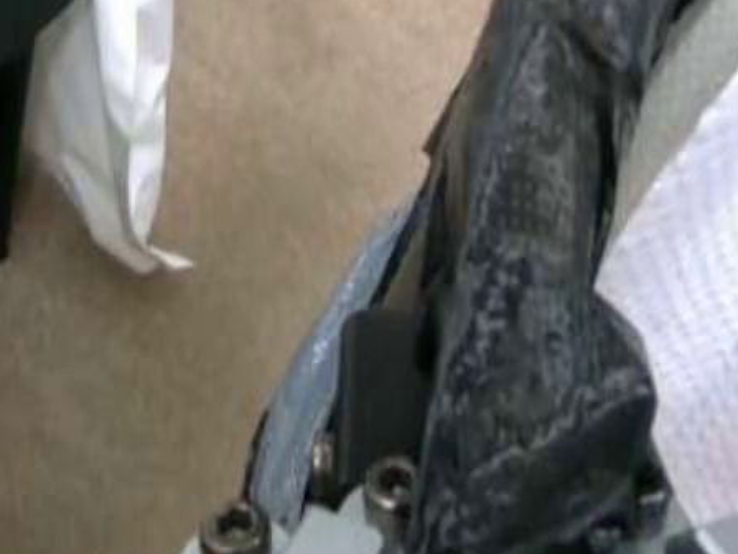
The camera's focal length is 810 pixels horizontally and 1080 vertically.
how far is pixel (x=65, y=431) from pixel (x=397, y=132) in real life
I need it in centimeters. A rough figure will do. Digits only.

50

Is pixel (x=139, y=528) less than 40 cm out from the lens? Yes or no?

No.

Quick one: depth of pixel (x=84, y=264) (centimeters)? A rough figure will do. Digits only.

68

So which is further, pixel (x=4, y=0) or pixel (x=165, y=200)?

pixel (x=165, y=200)

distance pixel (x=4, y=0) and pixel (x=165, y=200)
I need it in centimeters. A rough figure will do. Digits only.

29

